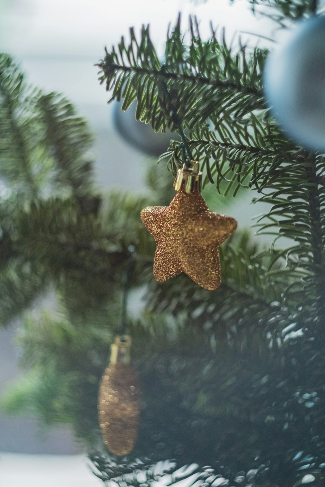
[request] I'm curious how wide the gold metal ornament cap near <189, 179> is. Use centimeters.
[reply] 1.3 cm.
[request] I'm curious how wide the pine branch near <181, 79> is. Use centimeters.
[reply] 5.1 cm.
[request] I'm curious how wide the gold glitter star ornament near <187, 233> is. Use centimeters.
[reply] 4.0 cm.
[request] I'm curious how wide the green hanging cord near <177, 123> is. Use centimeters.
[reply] 0.2 cm.
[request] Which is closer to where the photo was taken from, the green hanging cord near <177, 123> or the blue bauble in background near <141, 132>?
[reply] The green hanging cord.
